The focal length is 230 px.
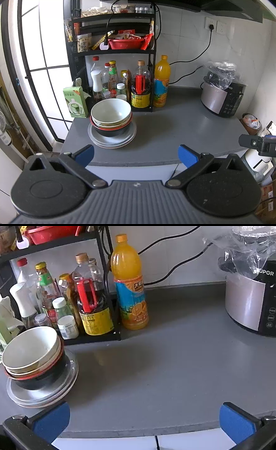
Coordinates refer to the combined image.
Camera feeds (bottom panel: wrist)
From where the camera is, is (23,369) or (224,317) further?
(224,317)

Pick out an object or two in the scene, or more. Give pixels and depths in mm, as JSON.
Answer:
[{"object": "plates", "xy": [43, 390], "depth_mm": 514}, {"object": "white bowl", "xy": [28, 348], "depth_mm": 560}]

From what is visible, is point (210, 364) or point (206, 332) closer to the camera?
point (210, 364)

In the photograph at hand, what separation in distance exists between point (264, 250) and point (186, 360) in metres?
0.350

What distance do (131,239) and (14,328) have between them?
1.641 feet

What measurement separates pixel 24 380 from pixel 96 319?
27.5 centimetres

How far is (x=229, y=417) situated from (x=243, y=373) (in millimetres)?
475

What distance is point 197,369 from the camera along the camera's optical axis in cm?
56.9

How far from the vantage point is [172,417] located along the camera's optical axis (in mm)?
471

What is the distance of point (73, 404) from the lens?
53.1cm

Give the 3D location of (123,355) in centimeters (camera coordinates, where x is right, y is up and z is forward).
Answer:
(-4.1, -5.0, 64.7)

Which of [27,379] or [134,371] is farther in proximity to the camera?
[134,371]

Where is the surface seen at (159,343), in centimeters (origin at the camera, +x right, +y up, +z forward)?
(6.3, -1.5, 66.9)

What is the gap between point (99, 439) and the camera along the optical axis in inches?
19.69

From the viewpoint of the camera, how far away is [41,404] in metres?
0.504

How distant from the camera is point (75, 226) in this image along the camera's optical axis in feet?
1.806

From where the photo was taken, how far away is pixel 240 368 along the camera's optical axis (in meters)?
0.548

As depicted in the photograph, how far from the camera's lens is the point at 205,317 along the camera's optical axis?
737 millimetres
